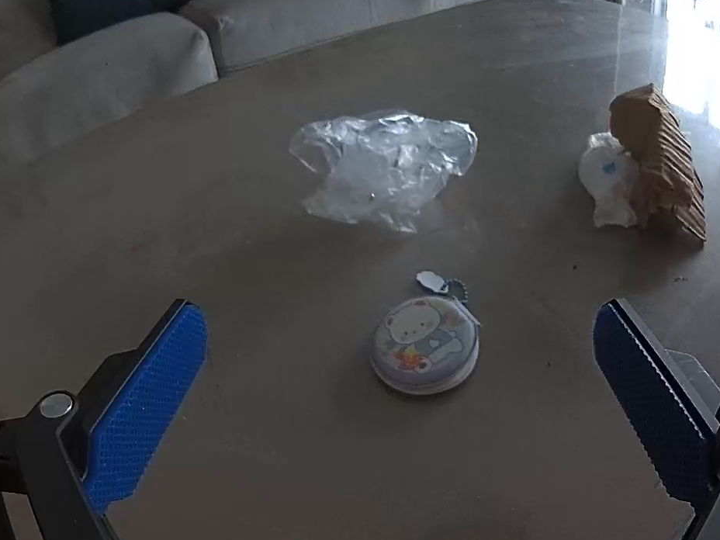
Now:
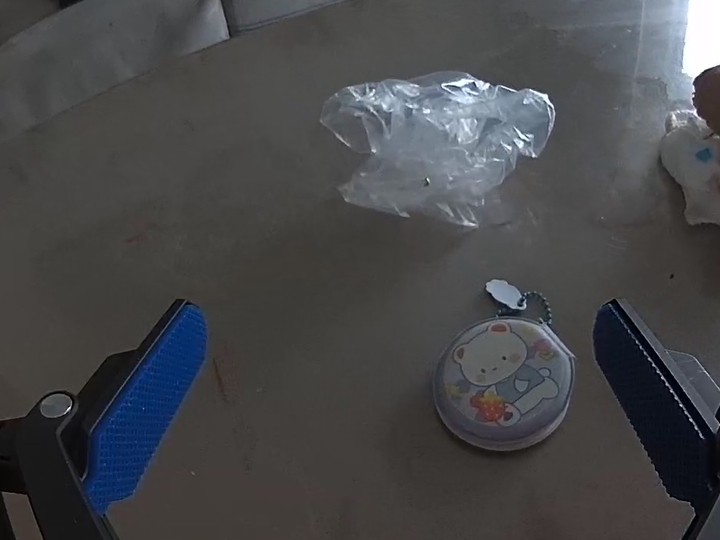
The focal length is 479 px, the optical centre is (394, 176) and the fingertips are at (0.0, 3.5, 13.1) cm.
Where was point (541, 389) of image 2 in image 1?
[449, 345]
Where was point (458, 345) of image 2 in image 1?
[388, 316]
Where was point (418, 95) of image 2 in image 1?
[365, 128]
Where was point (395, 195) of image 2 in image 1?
[347, 208]
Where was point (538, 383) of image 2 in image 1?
[447, 341]
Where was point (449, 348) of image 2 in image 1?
[381, 319]
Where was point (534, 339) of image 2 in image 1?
[445, 310]
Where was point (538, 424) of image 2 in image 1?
[447, 371]
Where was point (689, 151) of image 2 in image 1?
[598, 166]
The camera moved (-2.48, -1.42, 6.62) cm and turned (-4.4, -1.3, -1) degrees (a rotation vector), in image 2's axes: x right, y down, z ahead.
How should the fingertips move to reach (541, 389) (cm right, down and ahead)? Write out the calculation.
Same point in image 1: (449, 345)
Lens distortion: too large to triangulate
Depth by eye ≈ 16.4 cm
Right of the camera ≈ 5.6 cm
Down from the camera ≈ 8.1 cm
Offset = (right, down, depth) − fingertips = (5.6, 8.1, 16.4) − (0.0, 3.5, 13.1) = (5.6, 4.6, 3.3) cm
Would closing now pinch that exact spot? no
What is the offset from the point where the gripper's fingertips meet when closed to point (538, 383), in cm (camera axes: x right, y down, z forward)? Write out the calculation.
Same point in image 1: (447, 341)
Lens distortion: too large to triangulate
Depth by eye ≈ 16.6 cm
Right of the camera ≈ 5.6 cm
Down from the camera ≈ 8.0 cm
Offset = (right, down, depth) − fingertips = (5.6, 8.0, 16.6) − (0.0, 3.5, 13.1) = (5.6, 4.5, 3.5) cm
Would closing now pinch that exact spot? no
